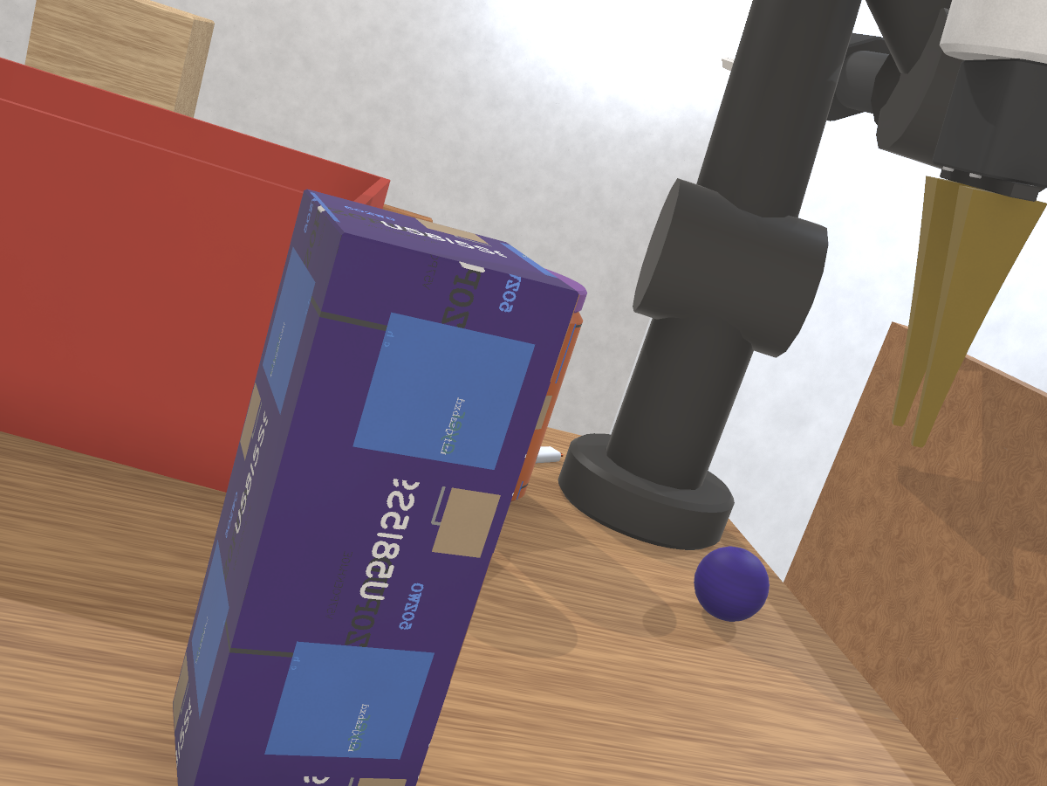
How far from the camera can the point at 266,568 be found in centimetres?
30.5

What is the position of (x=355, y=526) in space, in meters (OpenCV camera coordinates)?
(-0.050, 0.040, 0.310)

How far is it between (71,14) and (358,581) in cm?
159.7

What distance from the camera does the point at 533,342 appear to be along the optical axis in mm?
309

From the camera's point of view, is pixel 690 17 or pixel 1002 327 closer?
pixel 1002 327

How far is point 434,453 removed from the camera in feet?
1.019

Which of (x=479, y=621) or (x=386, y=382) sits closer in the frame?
(x=386, y=382)

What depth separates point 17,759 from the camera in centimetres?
33.7

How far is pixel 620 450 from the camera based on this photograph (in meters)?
0.722

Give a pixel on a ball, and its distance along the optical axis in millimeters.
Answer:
[731, 583], 594 millimeters

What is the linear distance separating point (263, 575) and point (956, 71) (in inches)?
21.45

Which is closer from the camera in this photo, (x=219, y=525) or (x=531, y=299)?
(x=531, y=299)

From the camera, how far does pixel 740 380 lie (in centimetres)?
71.3

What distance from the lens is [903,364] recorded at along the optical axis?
0.512m

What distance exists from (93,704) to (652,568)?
0.371 m

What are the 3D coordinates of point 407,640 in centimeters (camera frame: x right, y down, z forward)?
(-3.7, 7.9, 33.1)

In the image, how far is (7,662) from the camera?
38.0cm

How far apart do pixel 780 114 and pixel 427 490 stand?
470 millimetres
